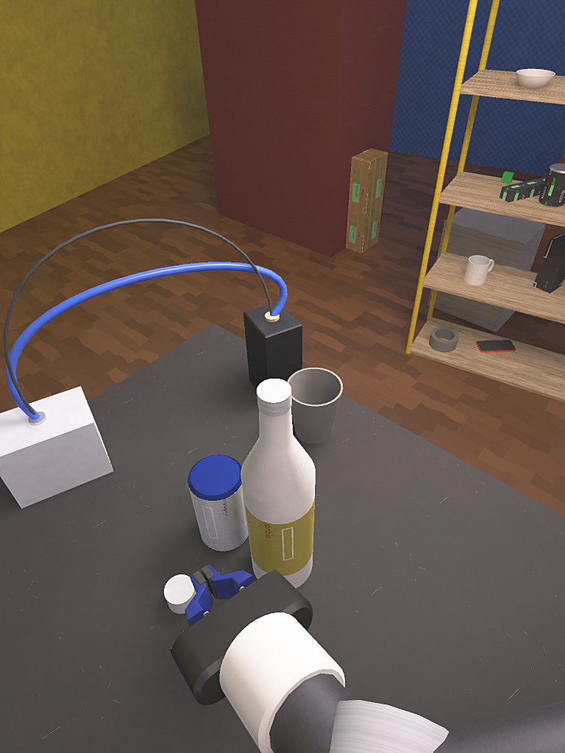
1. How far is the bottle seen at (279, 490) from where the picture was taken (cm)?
about 47.6 cm
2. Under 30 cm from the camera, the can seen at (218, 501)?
no
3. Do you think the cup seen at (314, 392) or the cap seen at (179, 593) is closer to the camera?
the cap
